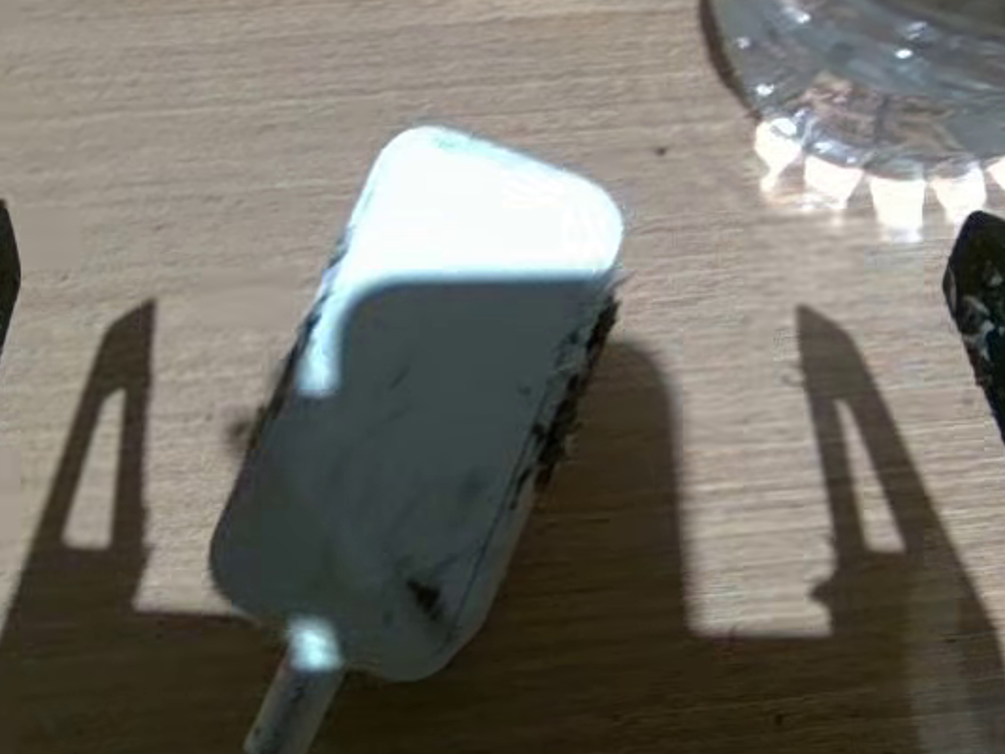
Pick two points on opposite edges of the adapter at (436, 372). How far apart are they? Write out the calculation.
Real size: about 5.2 cm
Opposite edges: (323, 623), (533, 159)
Size in pixels = sqrt((533 - 323)^2 + (623 - 159)^2) = 509 px
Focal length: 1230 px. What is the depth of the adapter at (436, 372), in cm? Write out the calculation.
Depth = focal length * real size / size in pixels = 1230 * 5.2 / 509 = 12.6 cm
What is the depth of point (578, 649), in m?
0.160
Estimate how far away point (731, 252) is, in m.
0.191
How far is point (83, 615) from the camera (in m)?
0.163
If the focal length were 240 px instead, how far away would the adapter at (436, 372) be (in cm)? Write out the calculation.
Depth = focal length * real size / size in pixels = 240 * 5.2 / 509 = 2.5 cm
